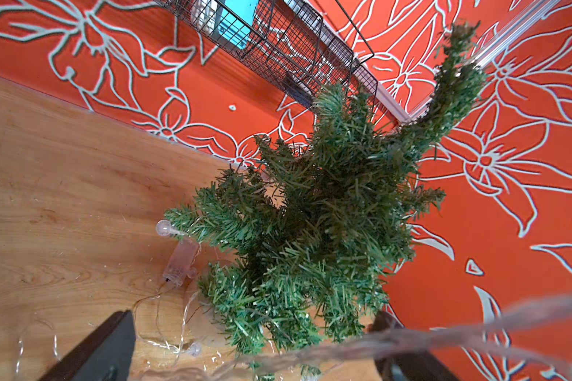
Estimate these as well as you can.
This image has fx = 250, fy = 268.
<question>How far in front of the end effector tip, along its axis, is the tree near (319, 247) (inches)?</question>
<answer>4.7 in</answer>
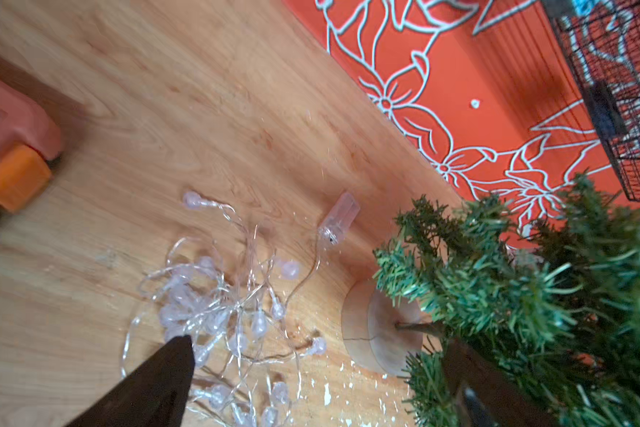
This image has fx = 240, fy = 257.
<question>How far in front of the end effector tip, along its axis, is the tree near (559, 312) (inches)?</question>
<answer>1.6 in</answer>
